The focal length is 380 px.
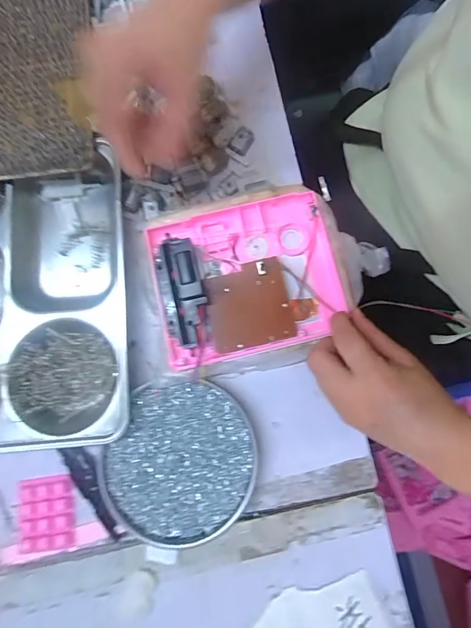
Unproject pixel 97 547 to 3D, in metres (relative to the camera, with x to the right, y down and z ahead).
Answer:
(-0.123, 0.198, 0.379)

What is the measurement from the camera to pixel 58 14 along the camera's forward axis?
34.7 centimetres

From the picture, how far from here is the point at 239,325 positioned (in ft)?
1.16

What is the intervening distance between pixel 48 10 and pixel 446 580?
1.63m

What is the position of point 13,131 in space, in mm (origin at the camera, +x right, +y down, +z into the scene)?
(-213, -179, 338)

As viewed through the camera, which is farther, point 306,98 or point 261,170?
point 306,98

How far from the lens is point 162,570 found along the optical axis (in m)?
0.38

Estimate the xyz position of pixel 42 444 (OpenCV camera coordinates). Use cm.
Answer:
(-16.6, 10.5, 35.0)

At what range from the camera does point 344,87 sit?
1.05 meters

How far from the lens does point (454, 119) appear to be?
0.23 meters

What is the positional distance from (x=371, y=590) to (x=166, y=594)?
179 mm

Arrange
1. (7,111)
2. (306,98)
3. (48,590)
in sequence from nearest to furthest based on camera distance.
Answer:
(7,111) < (48,590) < (306,98)

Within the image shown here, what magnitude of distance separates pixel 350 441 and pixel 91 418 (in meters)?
0.24

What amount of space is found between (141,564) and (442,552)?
0.89 meters

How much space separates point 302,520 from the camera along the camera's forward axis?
0.38 metres

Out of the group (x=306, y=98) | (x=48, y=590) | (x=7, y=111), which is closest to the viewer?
(x=7, y=111)

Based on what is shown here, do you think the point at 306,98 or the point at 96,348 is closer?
the point at 96,348

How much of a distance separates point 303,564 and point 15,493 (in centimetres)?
26.7

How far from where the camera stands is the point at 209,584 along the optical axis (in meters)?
0.38

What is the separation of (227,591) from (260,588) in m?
0.03

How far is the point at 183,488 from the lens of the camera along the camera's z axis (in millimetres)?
376

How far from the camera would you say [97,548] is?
1.244 feet
